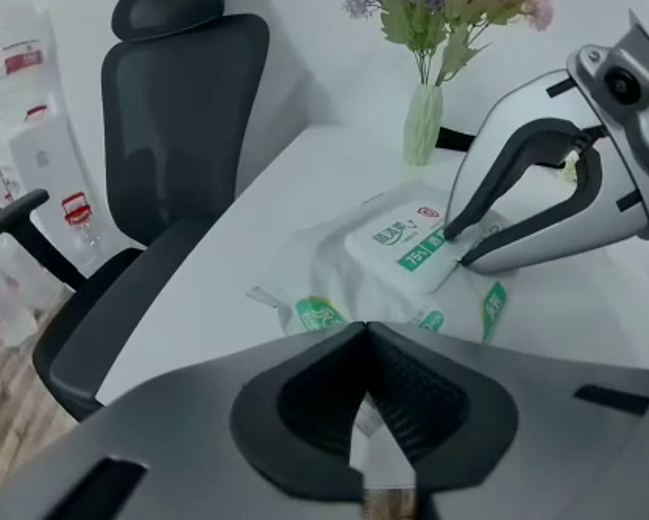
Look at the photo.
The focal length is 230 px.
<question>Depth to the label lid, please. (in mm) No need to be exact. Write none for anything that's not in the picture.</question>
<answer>147 millimetres</answer>
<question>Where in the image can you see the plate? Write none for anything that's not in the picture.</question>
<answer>none</answer>
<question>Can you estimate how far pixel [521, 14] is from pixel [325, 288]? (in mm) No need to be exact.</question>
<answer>376 millimetres</answer>
